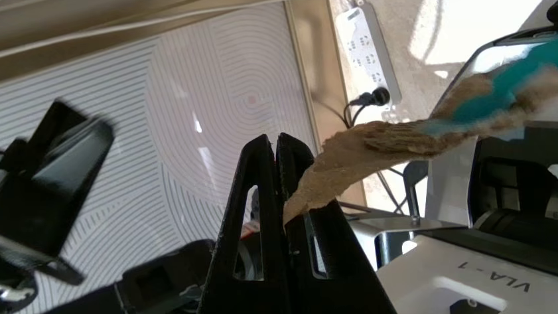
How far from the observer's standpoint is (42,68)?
0.69m

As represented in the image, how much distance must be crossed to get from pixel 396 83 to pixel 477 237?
59.4 cm

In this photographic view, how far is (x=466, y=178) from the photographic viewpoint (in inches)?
24.39

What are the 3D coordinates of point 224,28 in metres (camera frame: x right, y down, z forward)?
(-0.120, -0.281, 0.935)

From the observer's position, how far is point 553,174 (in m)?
0.58

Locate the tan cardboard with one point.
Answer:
[375, 151]

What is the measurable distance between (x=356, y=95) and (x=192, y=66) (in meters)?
0.42

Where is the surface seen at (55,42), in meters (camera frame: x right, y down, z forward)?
(-0.350, -0.180, 0.644)

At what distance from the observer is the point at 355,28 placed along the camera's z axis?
0.97m

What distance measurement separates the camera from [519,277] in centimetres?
36.6

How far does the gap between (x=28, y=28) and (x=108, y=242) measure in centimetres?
42.8

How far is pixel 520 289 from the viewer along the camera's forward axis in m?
0.35

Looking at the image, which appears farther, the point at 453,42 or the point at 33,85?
the point at 453,42

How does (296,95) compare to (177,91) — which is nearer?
(177,91)

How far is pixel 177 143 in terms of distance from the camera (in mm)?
898

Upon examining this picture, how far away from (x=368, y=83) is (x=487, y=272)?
690 mm

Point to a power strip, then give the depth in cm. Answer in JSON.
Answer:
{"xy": [366, 52], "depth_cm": 98.0}

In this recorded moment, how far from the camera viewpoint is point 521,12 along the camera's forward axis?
2.369ft

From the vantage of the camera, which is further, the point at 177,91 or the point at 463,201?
the point at 177,91
